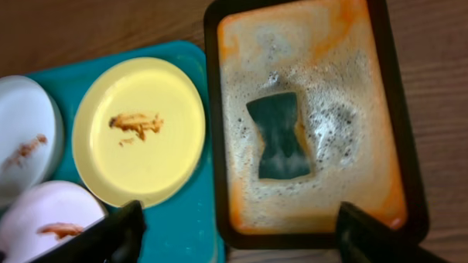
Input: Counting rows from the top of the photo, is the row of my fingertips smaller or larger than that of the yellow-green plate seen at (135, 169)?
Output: Larger
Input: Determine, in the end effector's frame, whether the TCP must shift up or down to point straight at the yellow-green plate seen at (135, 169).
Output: Down
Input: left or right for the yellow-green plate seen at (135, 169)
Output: Left
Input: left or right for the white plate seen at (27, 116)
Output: Left
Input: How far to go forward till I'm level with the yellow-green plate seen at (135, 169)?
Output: Around 0.194m
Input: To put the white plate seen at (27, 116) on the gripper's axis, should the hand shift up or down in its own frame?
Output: Down
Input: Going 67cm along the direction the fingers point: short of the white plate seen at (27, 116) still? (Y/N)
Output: N
